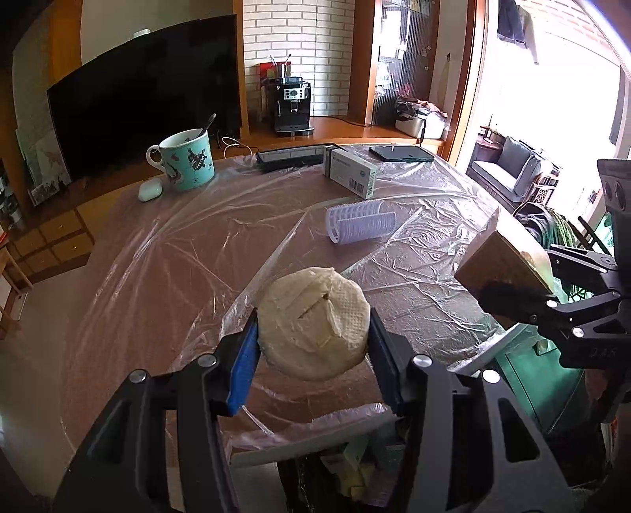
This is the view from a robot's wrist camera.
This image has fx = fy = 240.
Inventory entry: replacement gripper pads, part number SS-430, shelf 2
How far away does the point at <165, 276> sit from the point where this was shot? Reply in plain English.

Looks like 22.4 cm.

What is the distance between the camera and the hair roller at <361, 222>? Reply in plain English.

Depth: 24.2 cm.

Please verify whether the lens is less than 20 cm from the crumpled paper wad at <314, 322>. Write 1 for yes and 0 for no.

1

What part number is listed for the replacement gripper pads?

The part number listed is SS-430.

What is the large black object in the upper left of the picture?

A television

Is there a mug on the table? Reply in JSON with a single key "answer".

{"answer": "yes"}

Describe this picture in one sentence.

A robot gripper holds a pale, rounded, crumpled-looking object in front of a plastic-covered table in a room with a television, a mug and a coffee machine.

